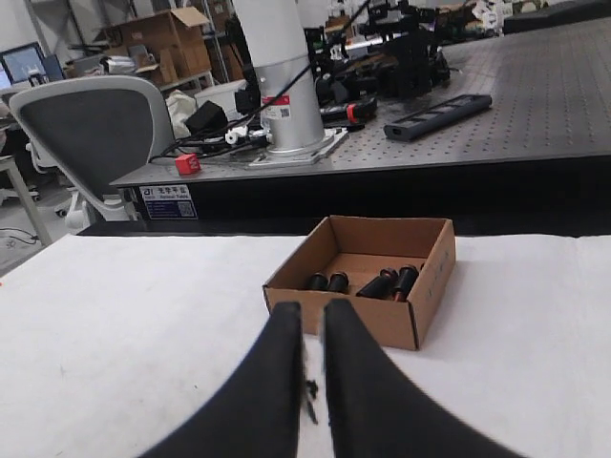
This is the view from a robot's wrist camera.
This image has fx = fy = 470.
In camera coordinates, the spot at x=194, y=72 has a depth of 135.1 in.
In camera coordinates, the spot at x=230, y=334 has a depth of 18.8 in.
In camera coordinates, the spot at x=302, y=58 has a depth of 30.2 in.
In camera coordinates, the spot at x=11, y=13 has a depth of 134.8 in.
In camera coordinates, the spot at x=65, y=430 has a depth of 15.9 in.
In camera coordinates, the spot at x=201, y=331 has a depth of 19.4 in.
